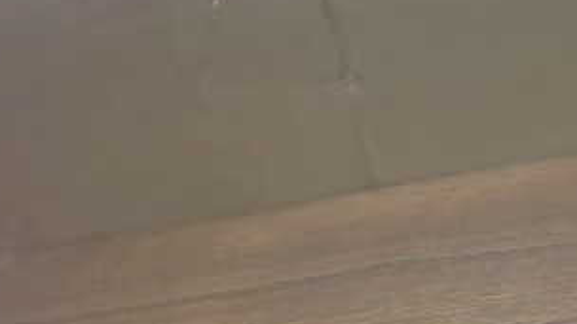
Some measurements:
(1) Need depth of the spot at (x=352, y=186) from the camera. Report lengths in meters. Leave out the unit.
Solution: 0.645
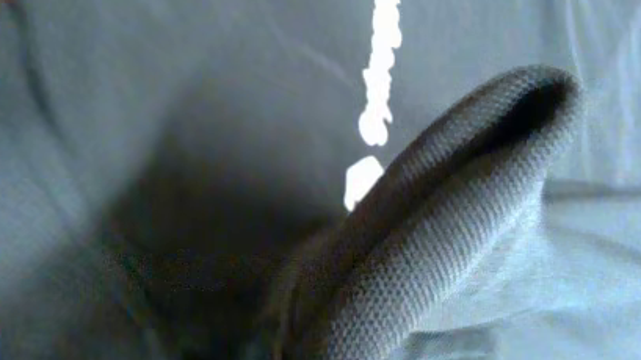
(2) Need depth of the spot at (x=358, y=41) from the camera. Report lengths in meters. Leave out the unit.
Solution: 0.203
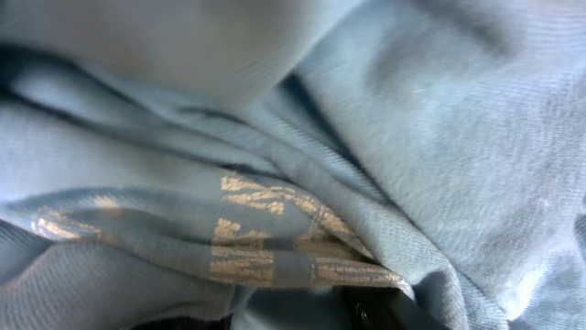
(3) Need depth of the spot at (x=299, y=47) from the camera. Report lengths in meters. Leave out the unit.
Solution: 0.065
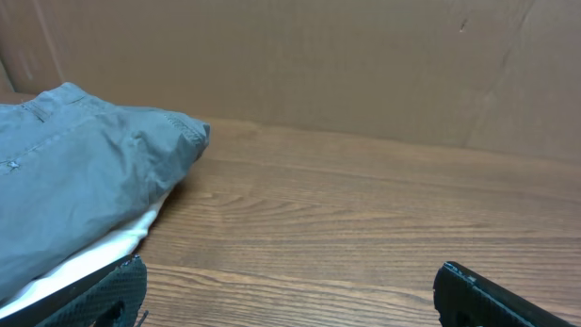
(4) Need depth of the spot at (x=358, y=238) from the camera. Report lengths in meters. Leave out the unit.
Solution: 0.358
